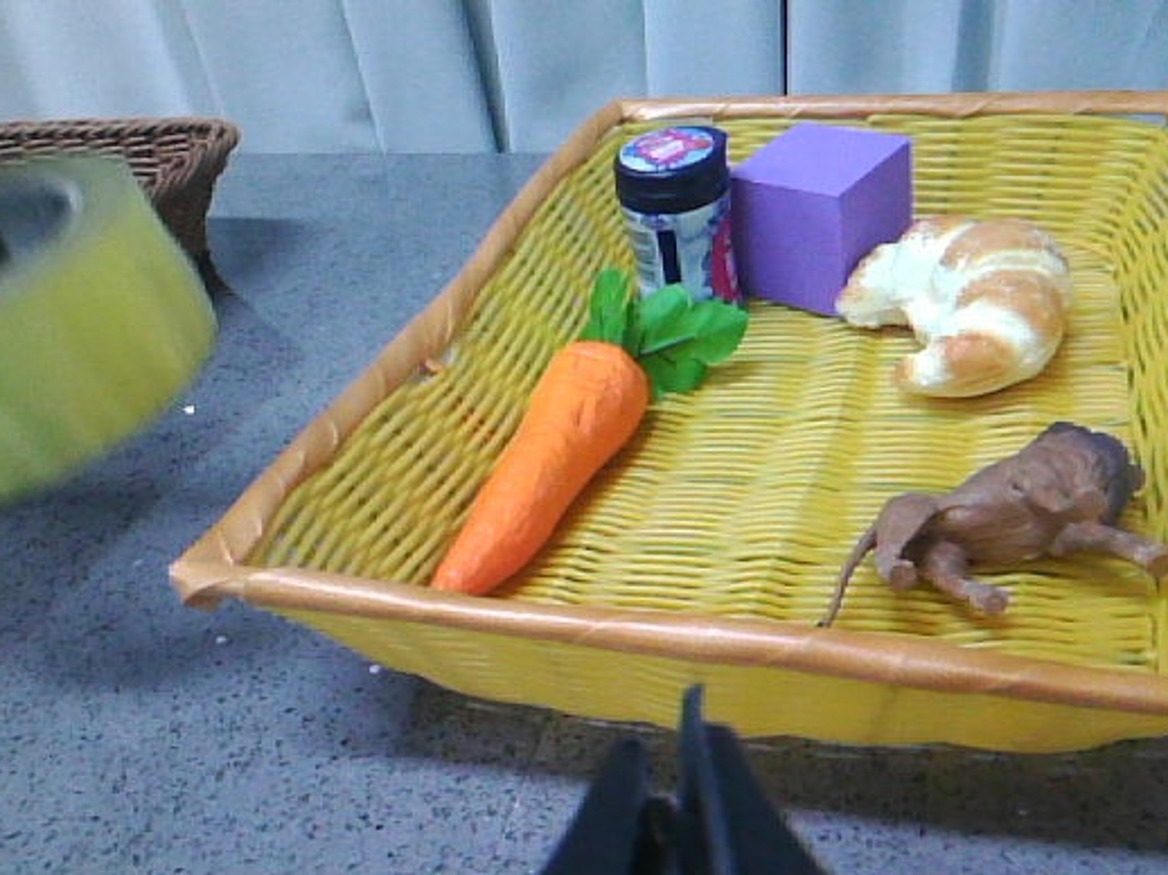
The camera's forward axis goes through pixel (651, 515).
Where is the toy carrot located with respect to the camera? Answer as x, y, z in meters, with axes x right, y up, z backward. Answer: [0.000, 0.068, -0.450]
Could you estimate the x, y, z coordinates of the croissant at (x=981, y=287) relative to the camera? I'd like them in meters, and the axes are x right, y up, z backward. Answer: [0.127, 0.087, -0.428]
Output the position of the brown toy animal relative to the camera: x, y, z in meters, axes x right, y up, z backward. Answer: [0.118, 0.004, -0.333]
